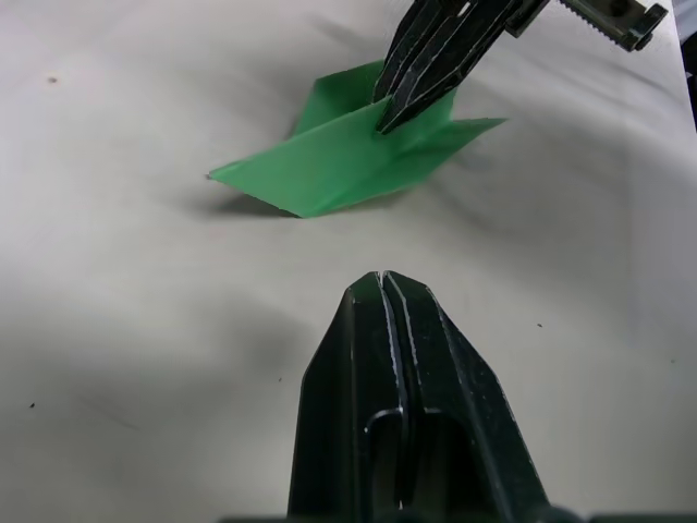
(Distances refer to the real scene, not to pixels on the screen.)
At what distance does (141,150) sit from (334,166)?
0.267 feet

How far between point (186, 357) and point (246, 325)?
0.070 feet

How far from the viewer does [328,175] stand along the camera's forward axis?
7.08 inches

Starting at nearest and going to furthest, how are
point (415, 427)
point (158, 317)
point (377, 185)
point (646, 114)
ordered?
point (415, 427) → point (158, 317) → point (377, 185) → point (646, 114)

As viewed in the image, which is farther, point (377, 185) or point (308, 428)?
point (377, 185)

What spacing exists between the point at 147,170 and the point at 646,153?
274 mm

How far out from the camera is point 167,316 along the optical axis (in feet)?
0.46

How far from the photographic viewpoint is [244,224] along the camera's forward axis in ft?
0.55

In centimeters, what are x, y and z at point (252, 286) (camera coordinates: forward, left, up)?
(15.3, 3.5, -0.9)

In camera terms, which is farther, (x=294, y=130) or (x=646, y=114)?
(x=646, y=114)

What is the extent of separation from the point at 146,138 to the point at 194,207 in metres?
0.04

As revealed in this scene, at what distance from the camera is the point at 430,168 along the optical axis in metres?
0.20

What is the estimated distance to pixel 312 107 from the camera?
0.21m

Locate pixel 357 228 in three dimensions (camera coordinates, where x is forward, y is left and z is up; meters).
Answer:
(0.178, -0.004, 0.013)

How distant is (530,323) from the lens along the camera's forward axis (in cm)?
17.0

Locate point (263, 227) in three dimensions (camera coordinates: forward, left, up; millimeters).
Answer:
(167, 34, 13)

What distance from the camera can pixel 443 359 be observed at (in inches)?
2.59

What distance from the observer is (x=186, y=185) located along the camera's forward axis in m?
0.17

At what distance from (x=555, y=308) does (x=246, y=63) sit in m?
0.19

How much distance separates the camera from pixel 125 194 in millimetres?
165

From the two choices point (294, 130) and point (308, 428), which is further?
point (294, 130)

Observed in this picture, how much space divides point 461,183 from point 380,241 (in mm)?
58

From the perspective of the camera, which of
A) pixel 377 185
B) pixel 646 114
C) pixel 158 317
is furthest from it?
pixel 646 114
